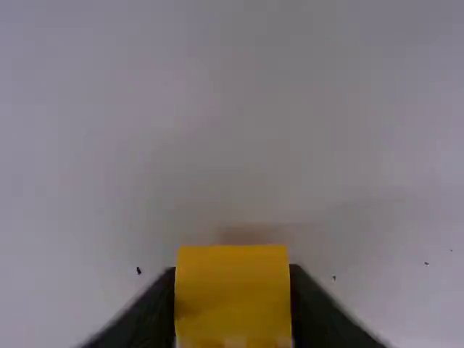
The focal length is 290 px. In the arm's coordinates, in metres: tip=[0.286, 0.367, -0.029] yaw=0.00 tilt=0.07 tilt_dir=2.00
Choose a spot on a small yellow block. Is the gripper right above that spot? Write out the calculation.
Small yellow block: at (232, 298)
Going straight down, the gripper lands at: (234, 281)
Offset right in the image ~ 0.000 m
Offset up in the image ~ 0.010 m, after correcting for the viewing angle (in raw pixels, the point is below the landing spot)
Image right, in the arm's axes = (cos(yaw), sin(yaw)) = (cos(0.00), sin(0.00)) = (1.000, 0.000)
Image up, in the arm's axes = (-sin(yaw), cos(yaw)) = (0.000, 1.000)
Move = offset right * image right + offset up * image up = 0.000 * (1.000, 0.000) + 0.010 * (0.000, 1.000) = (0.000, 0.010) m
New position = tip + move = (0.286, 0.367) + (0.000, 0.010) = (0.286, 0.377) m
Distance to move = sqrt(0.000**2 + 0.010**2) = 0.010 m
Lined up (within 0.02 m)? 0.010 < 0.02, so yes
